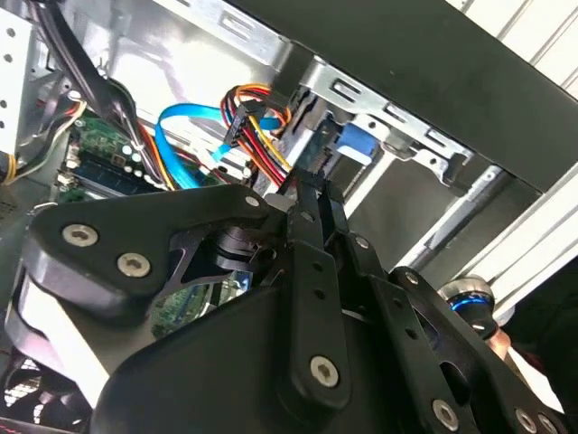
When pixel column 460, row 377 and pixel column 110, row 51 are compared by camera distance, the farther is pixel column 110, row 51.
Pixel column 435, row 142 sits 151 mm from the camera.
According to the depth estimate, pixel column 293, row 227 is 109 mm from the camera.
